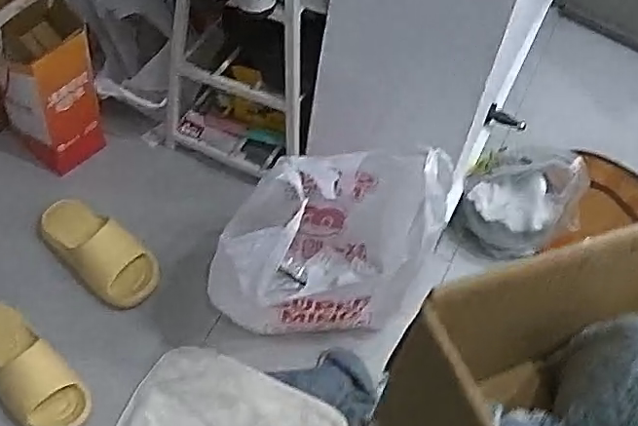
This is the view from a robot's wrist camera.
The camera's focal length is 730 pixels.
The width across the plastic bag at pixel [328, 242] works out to 292 mm.
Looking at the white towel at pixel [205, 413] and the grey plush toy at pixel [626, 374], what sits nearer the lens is the grey plush toy.
